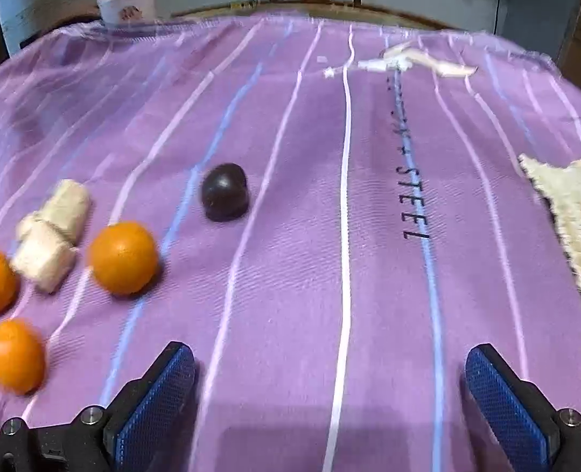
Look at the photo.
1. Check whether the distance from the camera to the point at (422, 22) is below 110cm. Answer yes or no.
Yes
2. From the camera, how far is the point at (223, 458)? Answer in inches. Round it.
4in
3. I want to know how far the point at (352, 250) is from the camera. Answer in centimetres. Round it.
15cm
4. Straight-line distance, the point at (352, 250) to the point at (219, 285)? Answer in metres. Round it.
0.06m
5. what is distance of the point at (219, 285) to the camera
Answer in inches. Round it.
6in
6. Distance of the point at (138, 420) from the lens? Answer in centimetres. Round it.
7cm
